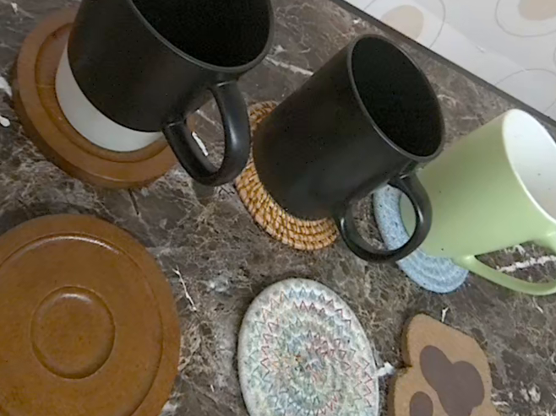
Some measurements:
### I need the width of the black cup at (346,139). Round it.
11 cm

### How far off is the black cup at (346,139) from whoever took this picture? Round it.
32 cm

